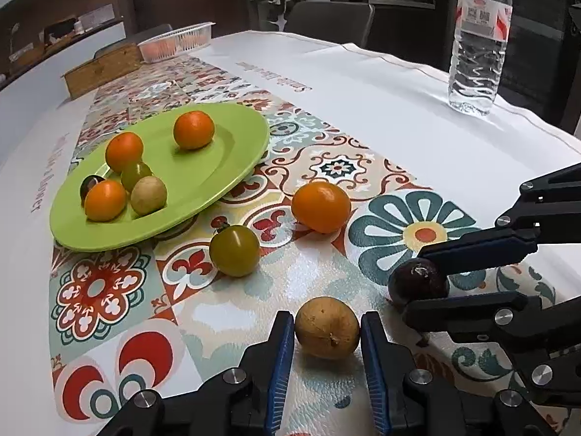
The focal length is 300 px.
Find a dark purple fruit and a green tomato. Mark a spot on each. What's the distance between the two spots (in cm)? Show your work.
Dark purple fruit: pixel (416, 279), depth ~ 13.0 cm
Green tomato: pixel (234, 250), depth ~ 15.0 cm
Offset across the image ~ 8.8 cm
Depth offset = 15.0 - 13.0 = 2.0 cm
Distance = sqrt(offset across the image**2 + depth offset**2) = sqrt(8.8**2 + 2.0**2) = 9.0 cm
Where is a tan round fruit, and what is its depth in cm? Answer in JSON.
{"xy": [326, 327], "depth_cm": 11.5}
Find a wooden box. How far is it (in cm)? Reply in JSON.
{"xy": [101, 73], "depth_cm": 61.6}
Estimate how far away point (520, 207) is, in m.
0.123
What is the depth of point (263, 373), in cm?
8.3
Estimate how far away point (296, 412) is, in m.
0.114
